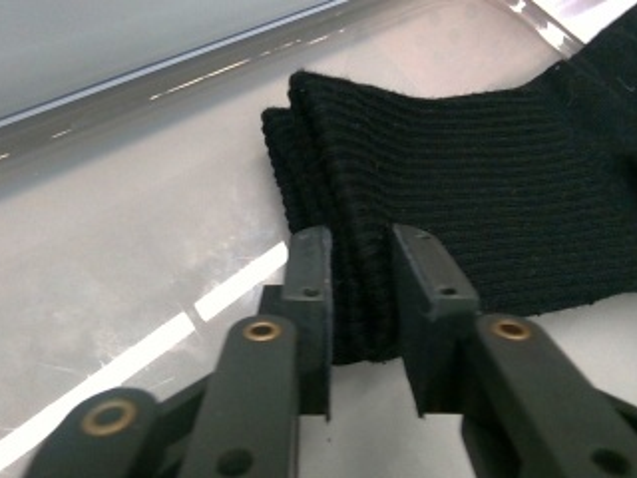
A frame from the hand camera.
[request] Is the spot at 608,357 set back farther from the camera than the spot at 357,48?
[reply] No.
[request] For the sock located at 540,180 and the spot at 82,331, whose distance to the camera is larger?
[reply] The sock located at 540,180.
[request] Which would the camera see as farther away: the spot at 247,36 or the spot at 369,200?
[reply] The spot at 247,36.
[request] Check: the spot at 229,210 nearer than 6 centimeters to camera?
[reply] No.
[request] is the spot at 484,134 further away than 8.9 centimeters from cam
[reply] Yes.
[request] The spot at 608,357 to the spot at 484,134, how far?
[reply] Roughly 7.3 centimeters.
